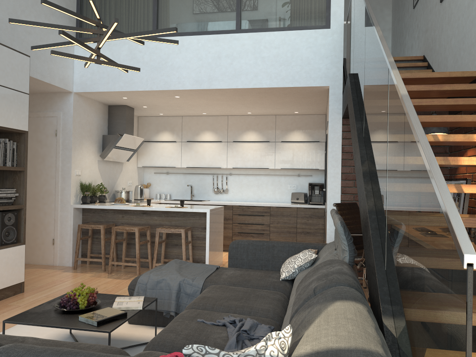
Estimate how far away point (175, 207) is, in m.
5.55
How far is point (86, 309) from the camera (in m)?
2.75
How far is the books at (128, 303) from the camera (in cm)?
286.1
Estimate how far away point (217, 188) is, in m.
7.66
